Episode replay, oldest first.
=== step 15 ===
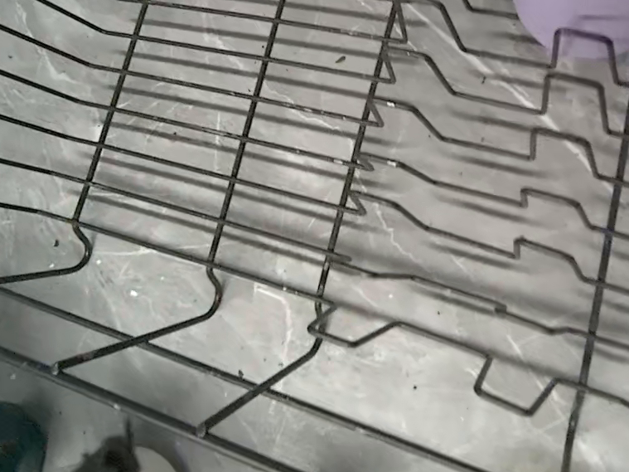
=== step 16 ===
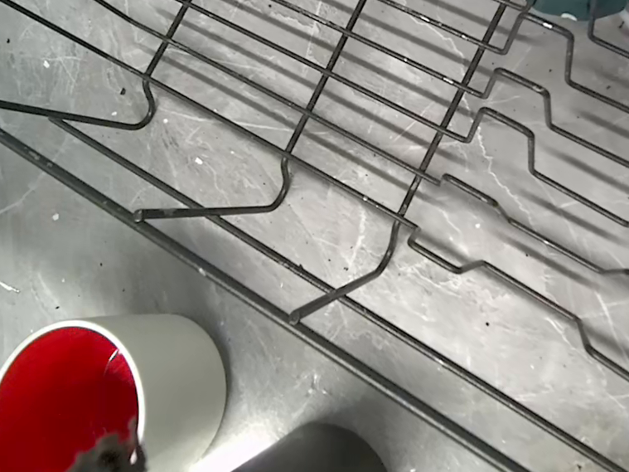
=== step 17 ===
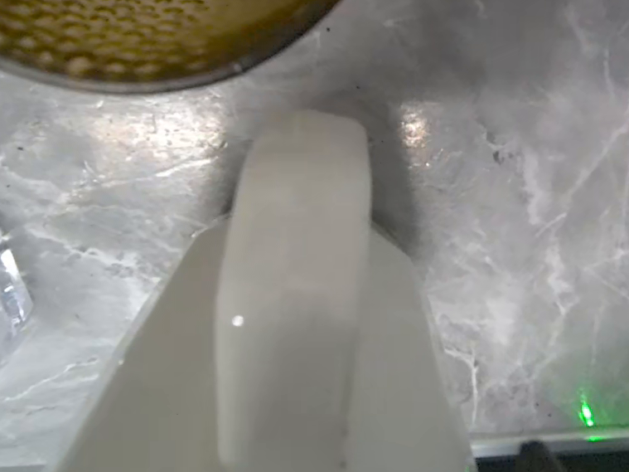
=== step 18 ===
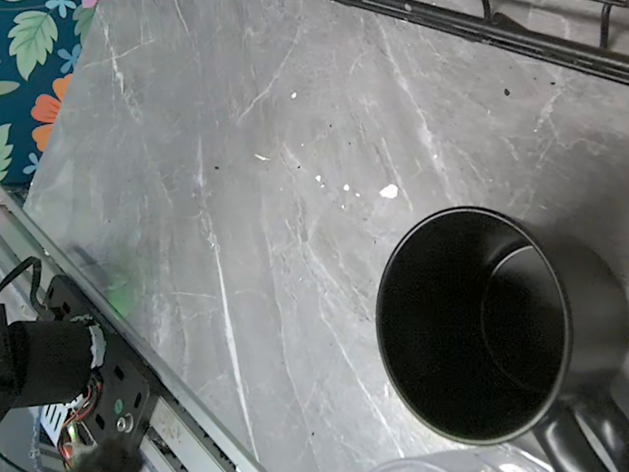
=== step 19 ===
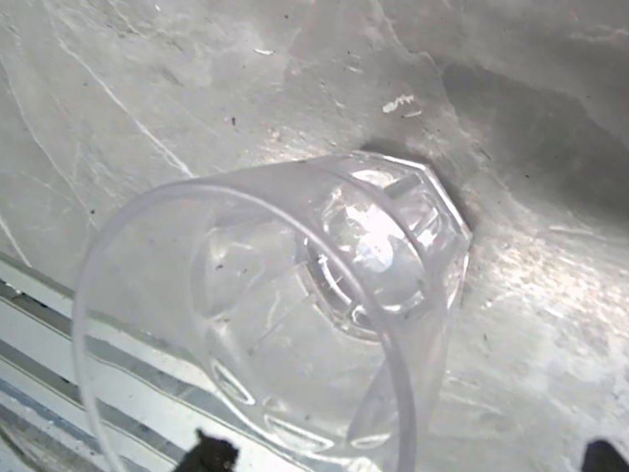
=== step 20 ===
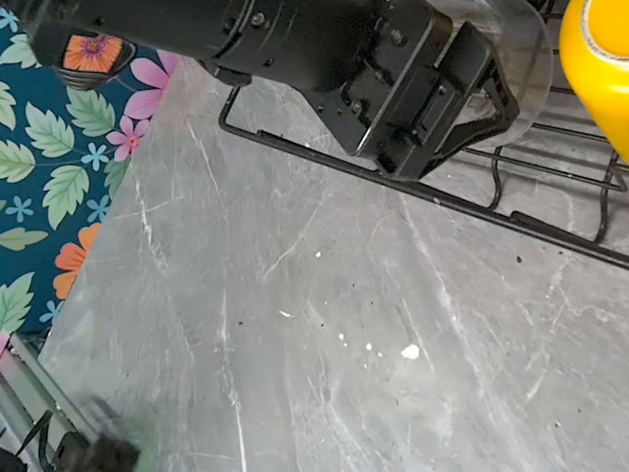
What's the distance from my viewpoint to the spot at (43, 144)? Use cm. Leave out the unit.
74.8
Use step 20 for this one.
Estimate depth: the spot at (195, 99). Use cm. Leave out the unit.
67.4
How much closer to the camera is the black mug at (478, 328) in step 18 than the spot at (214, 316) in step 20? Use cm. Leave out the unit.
24.3
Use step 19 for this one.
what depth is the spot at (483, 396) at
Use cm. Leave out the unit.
19.6
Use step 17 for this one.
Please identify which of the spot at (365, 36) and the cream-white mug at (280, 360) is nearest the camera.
cream-white mug at (280, 360)
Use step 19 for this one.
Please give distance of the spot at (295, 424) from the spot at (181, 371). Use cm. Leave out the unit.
5.7
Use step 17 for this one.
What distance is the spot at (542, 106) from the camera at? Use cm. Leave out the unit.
15.0
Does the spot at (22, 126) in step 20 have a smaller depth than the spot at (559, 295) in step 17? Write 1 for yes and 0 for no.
0
